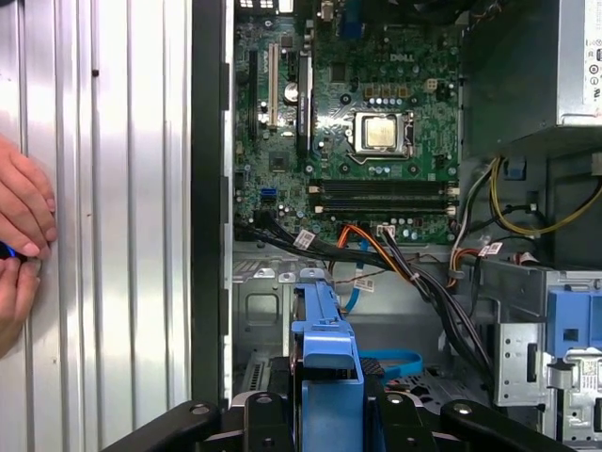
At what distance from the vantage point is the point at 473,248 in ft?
1.37

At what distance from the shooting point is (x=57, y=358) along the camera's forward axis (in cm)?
42.3

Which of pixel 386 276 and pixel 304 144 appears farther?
pixel 386 276

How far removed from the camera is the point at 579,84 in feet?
0.88

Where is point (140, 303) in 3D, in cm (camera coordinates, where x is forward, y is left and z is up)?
(42.5, 18.2, -8.3)

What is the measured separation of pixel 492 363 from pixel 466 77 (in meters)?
0.30

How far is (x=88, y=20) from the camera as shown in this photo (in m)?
0.42

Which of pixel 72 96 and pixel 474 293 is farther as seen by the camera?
pixel 72 96

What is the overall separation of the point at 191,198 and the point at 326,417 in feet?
0.56

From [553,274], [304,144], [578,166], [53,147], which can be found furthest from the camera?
[53,147]

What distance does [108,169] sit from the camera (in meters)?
0.42

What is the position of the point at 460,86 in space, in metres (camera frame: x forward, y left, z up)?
(0.417, -0.182, 0.164)

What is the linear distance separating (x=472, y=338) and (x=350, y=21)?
32.9cm

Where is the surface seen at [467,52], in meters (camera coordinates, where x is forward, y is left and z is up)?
(0.408, -0.185, 0.198)

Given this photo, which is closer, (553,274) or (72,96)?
(553,274)

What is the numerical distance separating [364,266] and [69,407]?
0.38 meters

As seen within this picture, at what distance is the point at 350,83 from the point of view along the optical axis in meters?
0.41

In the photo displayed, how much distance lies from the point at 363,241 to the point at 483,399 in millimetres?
191

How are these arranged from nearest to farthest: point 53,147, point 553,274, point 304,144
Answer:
point 553,274 < point 304,144 < point 53,147

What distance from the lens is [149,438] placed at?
0.09 meters

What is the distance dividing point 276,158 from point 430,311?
249 mm

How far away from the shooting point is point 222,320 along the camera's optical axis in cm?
25.5

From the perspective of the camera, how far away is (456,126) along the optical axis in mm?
411
